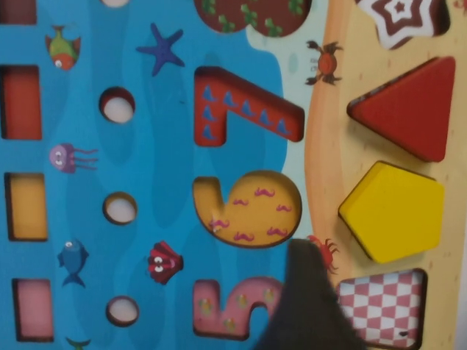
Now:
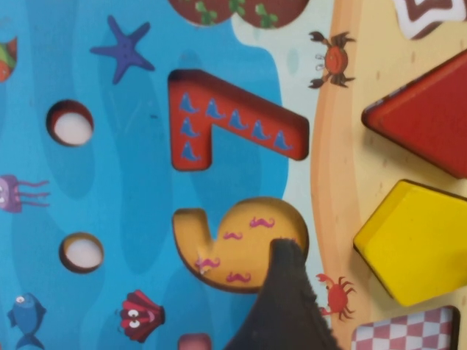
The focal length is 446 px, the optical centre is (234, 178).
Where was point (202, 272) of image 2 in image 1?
[214, 230]
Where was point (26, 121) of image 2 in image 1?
[84, 102]
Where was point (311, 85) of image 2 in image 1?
[307, 82]
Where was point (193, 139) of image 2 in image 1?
[212, 122]
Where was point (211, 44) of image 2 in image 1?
[229, 47]
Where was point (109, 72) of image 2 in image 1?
[150, 66]
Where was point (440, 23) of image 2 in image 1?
[412, 37]
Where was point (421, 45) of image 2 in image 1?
[396, 54]
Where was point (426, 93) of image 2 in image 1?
[397, 90]
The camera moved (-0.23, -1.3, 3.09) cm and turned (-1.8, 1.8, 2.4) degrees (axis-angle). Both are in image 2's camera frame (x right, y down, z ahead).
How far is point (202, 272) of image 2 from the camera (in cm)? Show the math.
Match in image 1: (214, 230)
Lens distortion: small
Without the rotation = (214, 230) rotated by (1.8, -1.8, -2.4) degrees = (202, 217)
Parallax in y = 217 - 272 = -55 px
Pixels from centre = 217 - 178 = 39 px
Depth = (focal length * move down - pixels from centre * move ahead) / parallax = (446 * (-1.3) - 39 * 3.09) / (-55) = (-579.8 - 120.51) / (-55) = -700.31 / (-55) = 12.7 cm
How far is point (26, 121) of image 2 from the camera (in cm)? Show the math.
Match in image 1: (84, 102)
Lens distortion: small
Without the rotation = (84, 102) rotated by (1.8, -1.8, -2.4) degrees = (64, 93)
Parallax in x = 64 - 26 = 38 px
Pixels from centre = 64 - 234 = -170 px
Depth = (focal length * move right - pixels from centre * move ahead) / parallax = (446 * (-0.23) - (-170) * 3.09) / 38 = (-102.58 - (-525.3)) / 38 = 422.72 / 38 = 11.1 cm
